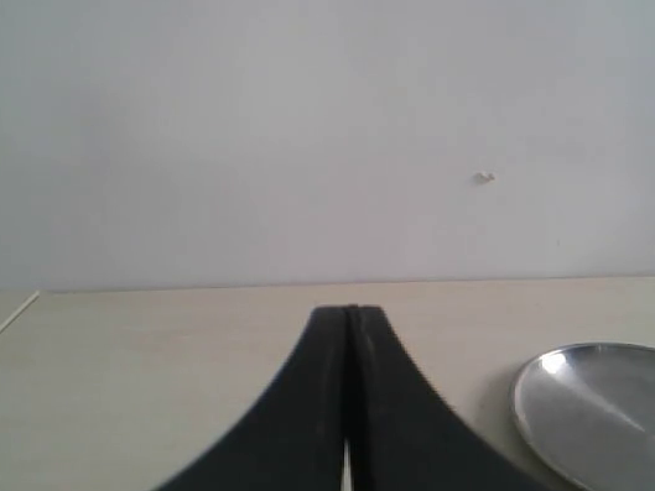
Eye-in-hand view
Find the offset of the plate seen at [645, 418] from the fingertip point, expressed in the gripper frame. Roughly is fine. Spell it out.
Right: two hundred twenty-one millimetres, down: two hundred forty-nine millimetres, forward: two hundred sixty-seven millimetres.
